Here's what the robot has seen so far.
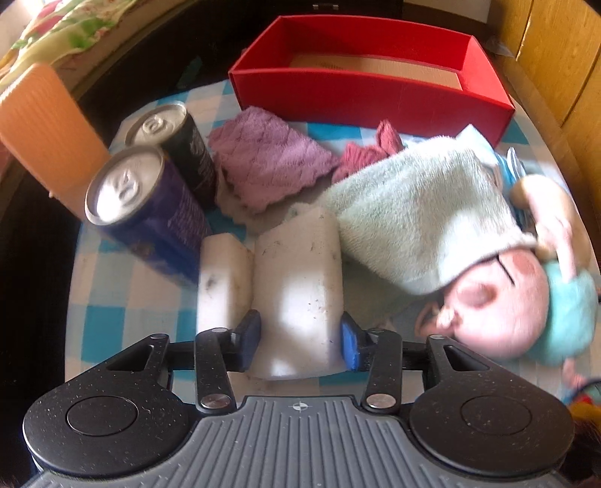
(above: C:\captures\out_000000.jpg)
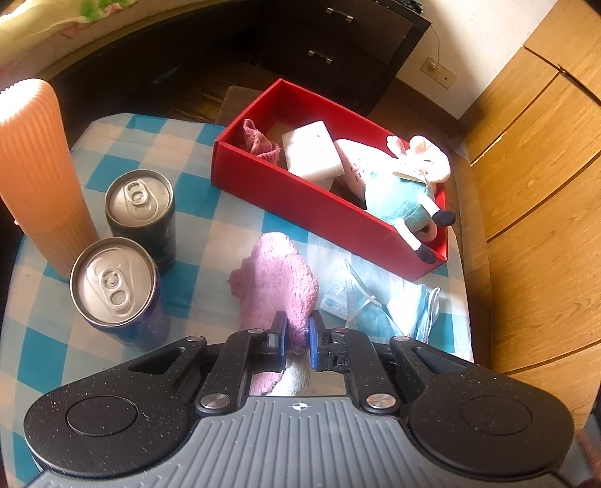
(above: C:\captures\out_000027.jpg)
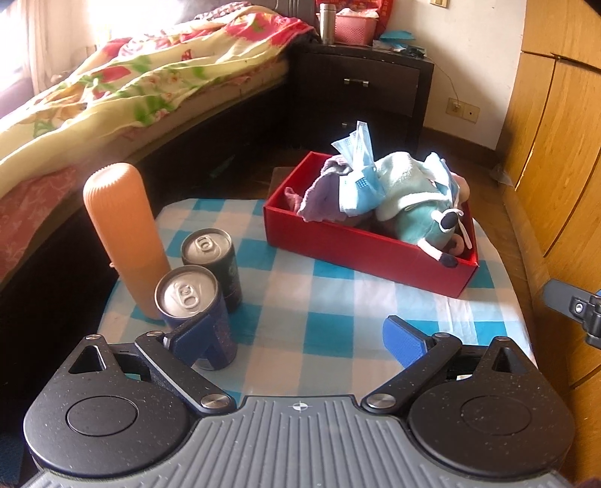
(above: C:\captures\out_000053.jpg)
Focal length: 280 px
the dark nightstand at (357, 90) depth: 89.9 cm
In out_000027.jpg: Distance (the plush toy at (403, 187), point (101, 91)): 53.7 cm
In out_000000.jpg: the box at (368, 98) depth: 22.7 cm
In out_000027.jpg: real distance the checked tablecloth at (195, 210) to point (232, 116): 19.8 cm
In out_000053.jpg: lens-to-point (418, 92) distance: 81.4 cm
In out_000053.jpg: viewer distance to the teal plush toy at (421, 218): 29.9 cm
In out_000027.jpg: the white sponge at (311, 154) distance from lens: 30.7 cm
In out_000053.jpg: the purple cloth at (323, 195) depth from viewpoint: 32.0 cm
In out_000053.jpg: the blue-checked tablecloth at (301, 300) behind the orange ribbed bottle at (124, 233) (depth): 12.8 cm
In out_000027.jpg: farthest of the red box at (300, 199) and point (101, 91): point (101, 91)
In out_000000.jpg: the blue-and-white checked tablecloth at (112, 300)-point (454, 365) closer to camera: point (454, 365)
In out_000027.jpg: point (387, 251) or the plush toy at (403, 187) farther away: point (387, 251)
